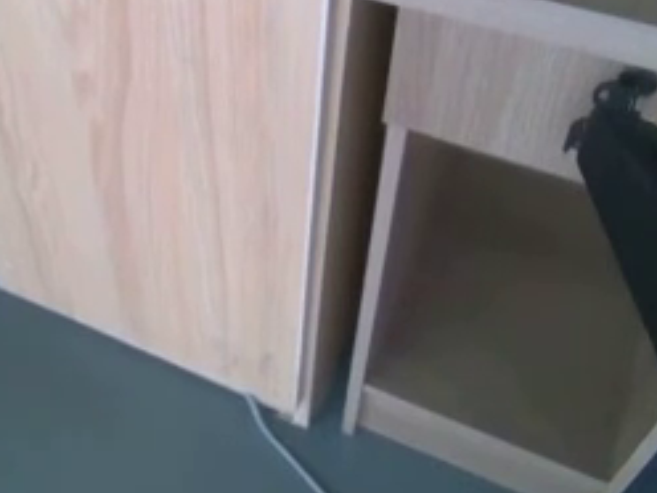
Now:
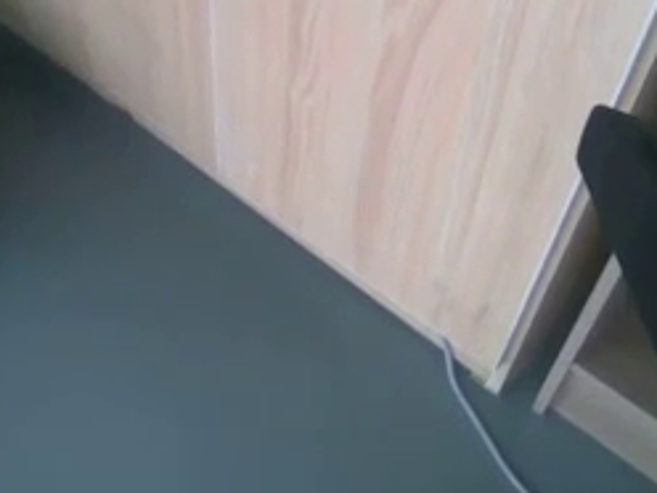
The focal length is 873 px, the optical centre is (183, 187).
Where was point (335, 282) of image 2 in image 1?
[125, 355]
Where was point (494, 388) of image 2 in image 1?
[301, 422]
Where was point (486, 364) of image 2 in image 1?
[285, 404]
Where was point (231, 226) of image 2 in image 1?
[8, 323]
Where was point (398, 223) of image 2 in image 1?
[163, 293]
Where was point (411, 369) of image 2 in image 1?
[219, 426]
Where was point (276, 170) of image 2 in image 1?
[33, 262]
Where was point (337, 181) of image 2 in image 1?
[93, 263]
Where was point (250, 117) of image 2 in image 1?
out of view
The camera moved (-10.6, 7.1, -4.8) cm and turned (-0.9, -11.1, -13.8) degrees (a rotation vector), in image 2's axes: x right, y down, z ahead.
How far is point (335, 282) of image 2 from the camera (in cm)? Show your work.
In image 1: (125, 355)
Lens distortion: small
With the camera's turn undone = (125, 355) rotated by (0.9, 11.1, 13.8) degrees = (256, 343)
Disparity in x = 256 - 335 = -79 px
Pixels from centre = 256 - 183 = 73 px
Depth = (focal length * move right - pixels from centre * move ahead) / disparity = (873 * (-10.6) - 73 * (-4.8)) / (-79) = (-9253.8 - (-350.4)) / (-79) = -8903.4 / (-79) = 112.7 cm
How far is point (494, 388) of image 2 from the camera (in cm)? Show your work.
In image 1: (301, 422)
Lens distortion: small
With the camera's turn undone = (301, 422) rotated by (0.9, 11.1, 13.8) degrees = (416, 459)
Disparity in x = 416 - 494 = -78 px
Pixels from centre = 416 - 183 = 233 px
Depth = (focal length * move right - pixels from centre * move ahead) / disparity = (873 * (-10.6) - 233 * (-4.8)) / (-78) = (-9253.8 - (-1118.4)) / (-78) = -8135.4 / (-78) = 104.3 cm
